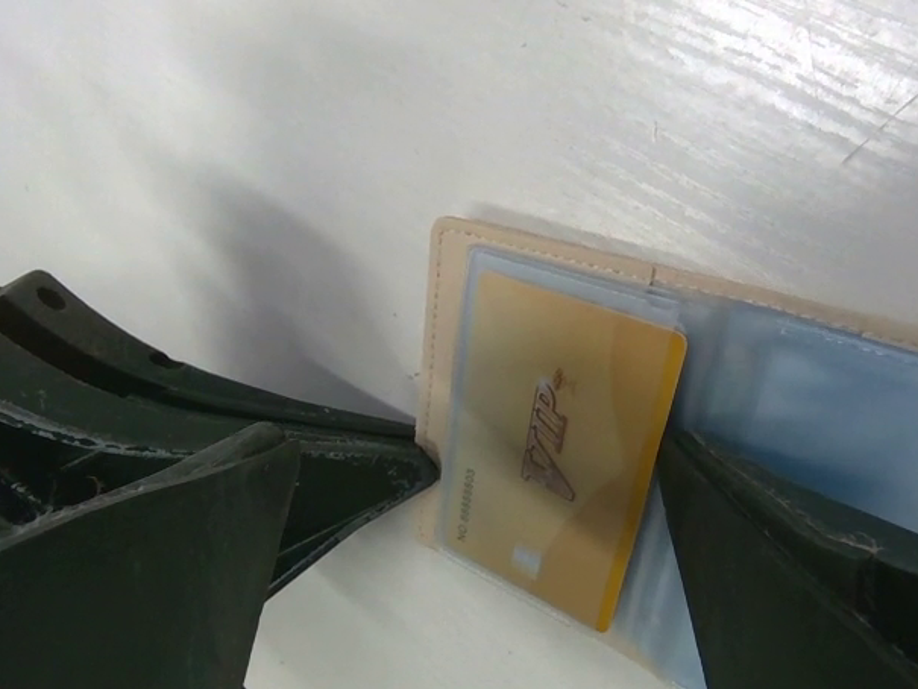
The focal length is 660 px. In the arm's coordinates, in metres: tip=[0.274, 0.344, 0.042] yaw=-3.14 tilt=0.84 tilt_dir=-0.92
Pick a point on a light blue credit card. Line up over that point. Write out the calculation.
Light blue credit card: pixel (909, 440)
Spot straight below the gripper: (523, 416)
Offset right in the picture ≈ 0.083 m
Offset up in the picture ≈ 0.008 m, ignoring height (the point only appears below the landing spot because of the viewpoint)
Picture right, in the arm's axes = (cos(yaw), sin(yaw)) = (cos(-3.14), sin(-3.14)) = (-1.000, -0.002)
Picture up, in the arm's axes = (-sin(yaw), cos(yaw)) = (0.002, -1.000)
Move = offset right × picture right + offset up × picture up = 0.083 × (-1.000, -0.002) + 0.008 × (0.002, -1.000) = (-0.083, -0.008) m
Target = tip + move = (0.274, 0.344) + (-0.083, -0.008) = (0.191, 0.336) m
Length of the move = √((-0.083)² + (-0.008)²) = 0.083 m
Lined up to begin with (within 0.02 m)? 0.083 ≥ 0.02, so no
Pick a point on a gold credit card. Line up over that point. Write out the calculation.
Gold credit card: pixel (560, 449)
Spot straight below the gripper: (523, 416)
Offset right in the picture ≈ 0.011 m
Offset up in the picture ≈ -0.007 m
Picture right, in the arm's axes = (cos(yaw), sin(yaw)) = (cos(-3.14), sin(-3.14)) = (-1.000, -0.002)
Picture up, in the arm's axes = (-sin(yaw), cos(yaw)) = (0.002, -1.000)
Move = offset right × picture right + offset up × picture up = 0.011 × (-1.000, -0.002) + (-0.007) × (0.002, -1.000) = (-0.011, 0.007) m
Target = tip + move = (0.274, 0.344) + (-0.011, 0.007) = (0.263, 0.351) m
Length of the move = √((-0.011)² + 0.007²) = 0.013 m
Lined up to begin with (within 0.02 m)? 0.013 < 0.02, so yes
